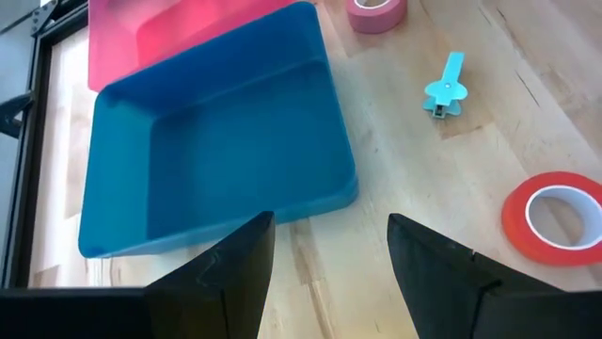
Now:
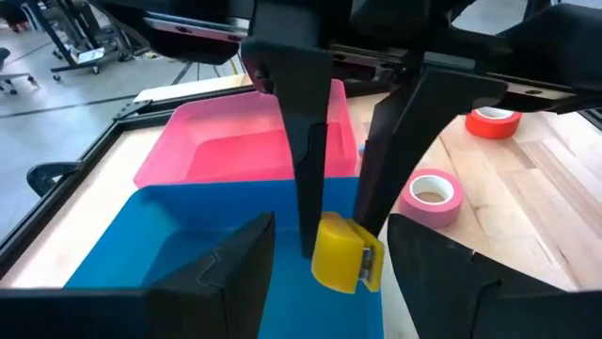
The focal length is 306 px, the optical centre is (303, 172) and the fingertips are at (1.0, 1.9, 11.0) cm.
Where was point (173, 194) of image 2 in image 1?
[134, 86]
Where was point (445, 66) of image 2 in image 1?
out of view
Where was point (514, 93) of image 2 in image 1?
out of view
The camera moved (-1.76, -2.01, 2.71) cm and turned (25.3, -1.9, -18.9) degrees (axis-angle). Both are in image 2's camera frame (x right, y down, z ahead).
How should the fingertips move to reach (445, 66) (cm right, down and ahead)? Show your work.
Match in image 1: out of view, so can't triangulate
Estimated depth: about 11.0 cm
Right of the camera = (x - centre x) * depth / focal length = (445 - 303) * 11.0 / 306 = 5.1 cm
Down from the camera = (y - centre y) * depth / focal length = (66 - 172) * 11.0 / 306 = -3.8 cm
From the fingertips = (right, down, depth) - fingertips = (5.1, -3.8, 11.0) - (1.0, 1.9, 11.0) = (4.1, -5.7, 0.0) cm
Between the fingers? no
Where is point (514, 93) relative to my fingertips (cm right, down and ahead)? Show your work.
Match in image 1: out of view, so can't triangulate
Estimated depth: about 13.3 cm
Right of the camera = (x - centre x) * depth / focal length = (514 - 303) * 13.3 / 306 = 9.2 cm
Down from the camera = (y - centre y) * depth / focal length = (93 - 172) * 13.3 / 306 = -3.4 cm
From the fingertips = (right, down, depth) - fingertips = (9.2, -3.4, 13.3) - (1.0, 1.9, 11.0) = (8.2, -5.3, 2.3) cm
Between the fingers? no
